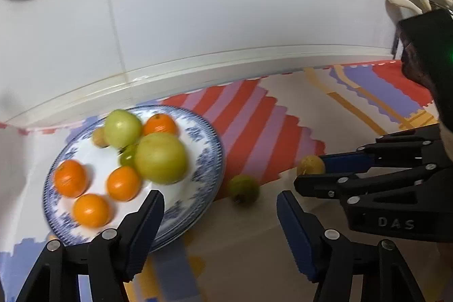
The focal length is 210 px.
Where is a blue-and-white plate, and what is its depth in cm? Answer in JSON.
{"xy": [202, 144], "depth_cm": 22.4}
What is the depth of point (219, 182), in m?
0.18
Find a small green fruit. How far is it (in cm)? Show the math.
Position in the image: (244, 189)
Endpoints: (228, 182), (258, 197)
Apparent span = sqrt((258 - 228)^2 + (197 - 182)^2) = 34 px
True span: about 2.8 cm
Depth = focal length * true span / apparent span = 210 * 2.8 / 34 = 17.3 cm
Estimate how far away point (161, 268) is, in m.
0.13
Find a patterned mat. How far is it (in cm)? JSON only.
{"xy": [273, 120], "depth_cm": 26.8}
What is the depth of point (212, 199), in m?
0.17
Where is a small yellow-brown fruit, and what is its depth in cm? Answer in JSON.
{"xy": [310, 165], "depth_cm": 15.9}
